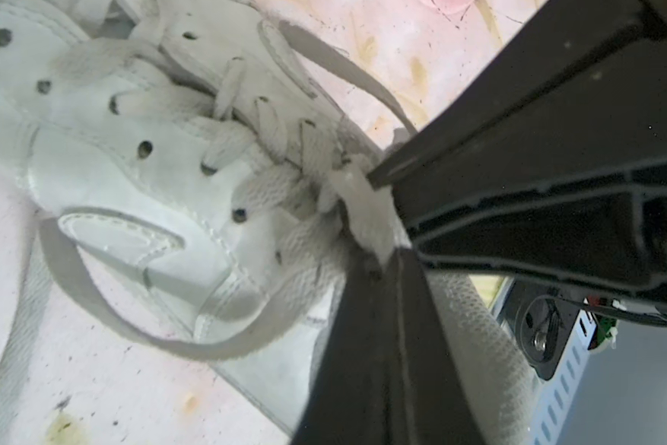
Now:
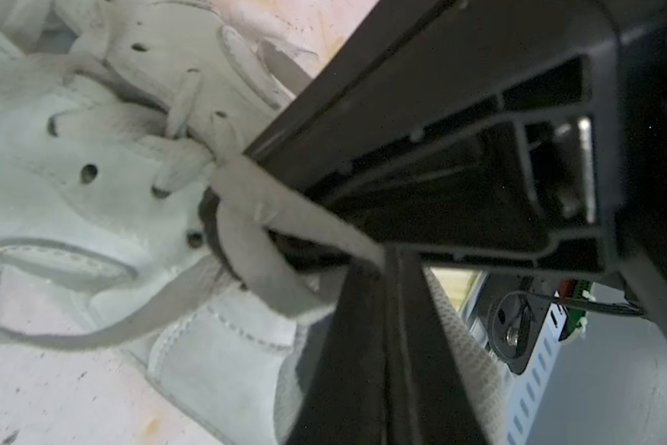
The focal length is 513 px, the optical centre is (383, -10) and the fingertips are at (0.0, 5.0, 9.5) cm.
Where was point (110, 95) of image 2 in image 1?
[165, 78]
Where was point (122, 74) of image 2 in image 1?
[175, 59]
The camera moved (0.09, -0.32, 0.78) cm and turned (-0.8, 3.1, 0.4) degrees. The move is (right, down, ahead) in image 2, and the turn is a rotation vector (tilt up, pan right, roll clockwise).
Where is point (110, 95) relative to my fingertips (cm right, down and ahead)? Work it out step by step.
In image 1: (165, 78)
Lens distortion: small
With the camera's turn undone = (165, 78) rotated by (0.8, -3.1, -0.4) degrees = (133, 74)
Parallax in x = 133 - 110 = 23 px
Pixels from centre = 133 - 383 = -250 px
Depth = (focal length × move right - pixels from centre × move ahead) / parallax = (513 × 0.09 - (-250) × 0.78) / 23 = (46.17 - (-195)) / 23 = 241.17 / 23 = 10.5 cm
Right of the camera = (x - centre x) × depth / focal length = (110 - 383) × 10.5 / 513 = -5.6 cm
Down from the camera = (y - centre y) × depth / focal length = (95 - (-10)) × 10.5 / 513 = 2.1 cm
From the fingertips = (right, down, depth) - fingertips = (-5.6, 2.1, 10.5) - (0.0, 5.0, 9.5) = (-5.6, -2.9, 1.0) cm
Between the fingers? no
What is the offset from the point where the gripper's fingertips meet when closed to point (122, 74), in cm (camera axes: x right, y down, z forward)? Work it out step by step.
In image 1: (175, 59)
Lens distortion: small
With the camera's turn undone = (175, 59) rotated by (0.8, -3.1, -0.4) degrees = (143, 55)
Parallax in x = 143 - 122 = 21 px
Pixels from centre = 143 - 383 = -240 px
Depth = (focal length × move right - pixels from centre × move ahead) / parallax = (513 × 0.09 - (-240) × 0.78) / 21 = (46.17 - (-187.2)) / 21 = 233.37 / 21 = 11.1 cm
Right of the camera = (x - centre x) × depth / focal length = (122 - 383) × 11.1 / 513 = -5.6 cm
Down from the camera = (y - centre y) × depth / focal length = (74 - (-10)) × 11.1 / 513 = 1.8 cm
From the fingertips = (right, down, depth) - fingertips = (-5.6, 1.8, 11.1) - (0.0, 5.0, 9.5) = (-5.6, -3.2, 1.6) cm
Between the fingers? no
